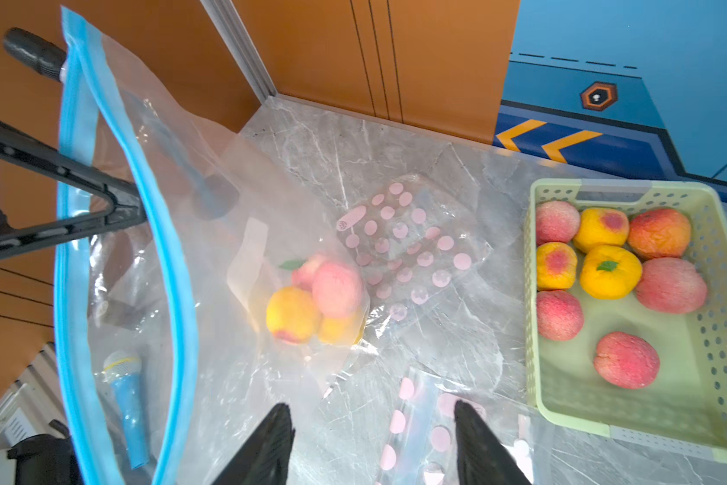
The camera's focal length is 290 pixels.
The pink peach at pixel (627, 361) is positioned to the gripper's right.
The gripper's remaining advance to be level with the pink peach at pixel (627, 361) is 18 centimetres.
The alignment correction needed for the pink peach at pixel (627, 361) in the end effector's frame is 29 centimetres right and 16 centimetres down.
